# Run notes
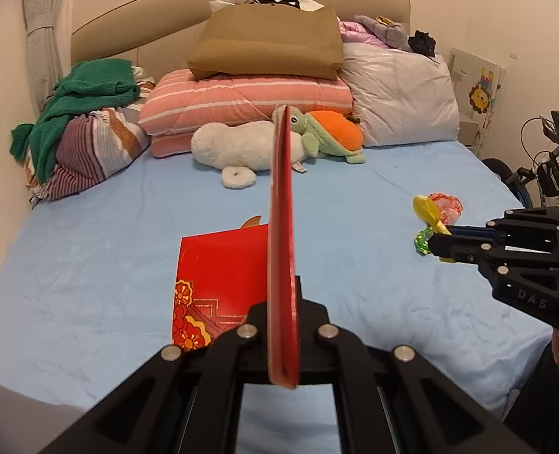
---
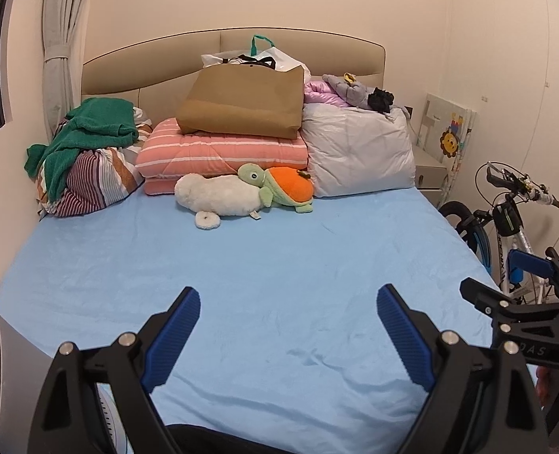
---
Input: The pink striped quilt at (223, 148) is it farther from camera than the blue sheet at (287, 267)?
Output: yes
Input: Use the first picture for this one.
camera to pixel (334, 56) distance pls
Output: 20.5 in
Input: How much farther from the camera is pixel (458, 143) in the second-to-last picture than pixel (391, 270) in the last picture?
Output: 5.1 in
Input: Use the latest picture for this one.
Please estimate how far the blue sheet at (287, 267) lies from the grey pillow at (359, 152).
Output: 18.7 in
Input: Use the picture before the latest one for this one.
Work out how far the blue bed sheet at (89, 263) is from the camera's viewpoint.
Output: 15.8 in
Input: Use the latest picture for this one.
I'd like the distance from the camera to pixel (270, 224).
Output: 28.3 in
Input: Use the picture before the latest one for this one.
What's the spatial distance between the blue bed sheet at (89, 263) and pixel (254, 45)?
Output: 26.0 in
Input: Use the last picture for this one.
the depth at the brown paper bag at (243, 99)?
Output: 29.1 in
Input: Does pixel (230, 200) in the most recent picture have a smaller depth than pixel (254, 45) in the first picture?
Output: no
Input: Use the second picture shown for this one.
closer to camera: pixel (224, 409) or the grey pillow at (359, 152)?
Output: pixel (224, 409)
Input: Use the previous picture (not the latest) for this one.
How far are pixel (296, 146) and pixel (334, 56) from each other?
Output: 11.3 in
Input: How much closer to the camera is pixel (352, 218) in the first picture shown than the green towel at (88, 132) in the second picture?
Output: 8.5 in
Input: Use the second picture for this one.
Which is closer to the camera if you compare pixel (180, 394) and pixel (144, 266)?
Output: pixel (180, 394)
